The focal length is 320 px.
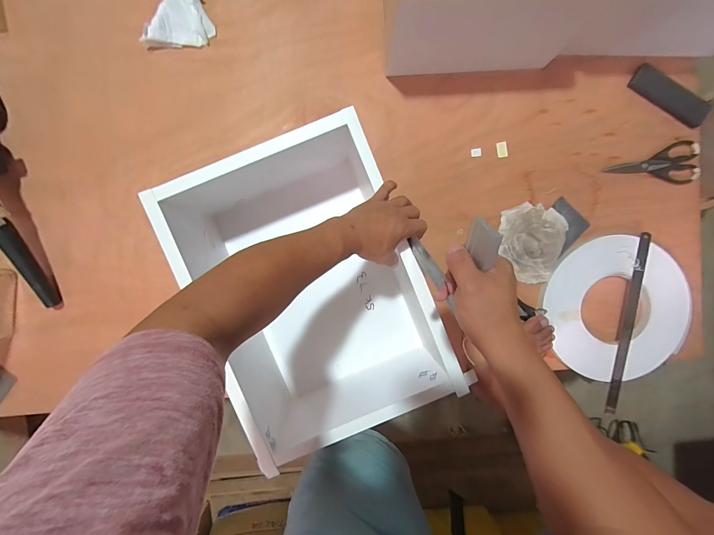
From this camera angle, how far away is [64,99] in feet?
2.294

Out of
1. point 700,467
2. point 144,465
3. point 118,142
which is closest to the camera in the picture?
point 144,465

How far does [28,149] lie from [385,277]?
84.4cm

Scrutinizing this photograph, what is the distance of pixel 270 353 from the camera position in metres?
0.708

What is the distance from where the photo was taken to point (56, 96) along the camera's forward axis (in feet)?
2.301

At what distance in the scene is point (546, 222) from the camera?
0.728 m

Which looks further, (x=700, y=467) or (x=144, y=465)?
(x=700, y=467)

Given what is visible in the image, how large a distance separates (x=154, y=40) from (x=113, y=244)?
0.451m

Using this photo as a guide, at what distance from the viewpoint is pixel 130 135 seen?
69.1 cm

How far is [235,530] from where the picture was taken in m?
0.891

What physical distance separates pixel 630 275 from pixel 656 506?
2.177 feet

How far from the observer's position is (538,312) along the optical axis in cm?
72.4

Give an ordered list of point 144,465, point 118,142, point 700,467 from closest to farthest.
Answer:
point 144,465 < point 118,142 < point 700,467

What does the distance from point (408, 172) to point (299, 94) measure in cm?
30.0

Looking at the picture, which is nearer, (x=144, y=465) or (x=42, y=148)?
(x=144, y=465)

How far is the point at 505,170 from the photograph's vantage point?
0.737m

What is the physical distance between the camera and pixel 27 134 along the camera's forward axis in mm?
700

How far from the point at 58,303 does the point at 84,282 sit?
68mm

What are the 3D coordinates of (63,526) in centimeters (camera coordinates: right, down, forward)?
(-12.9, 11.4, 13.9)

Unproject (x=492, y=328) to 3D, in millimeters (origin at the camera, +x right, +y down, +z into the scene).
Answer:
(133, 59, 307)

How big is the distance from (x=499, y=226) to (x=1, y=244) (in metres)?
1.053

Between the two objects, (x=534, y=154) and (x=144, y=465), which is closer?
(x=144, y=465)

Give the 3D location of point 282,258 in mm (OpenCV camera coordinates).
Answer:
(-80, -10, 338)
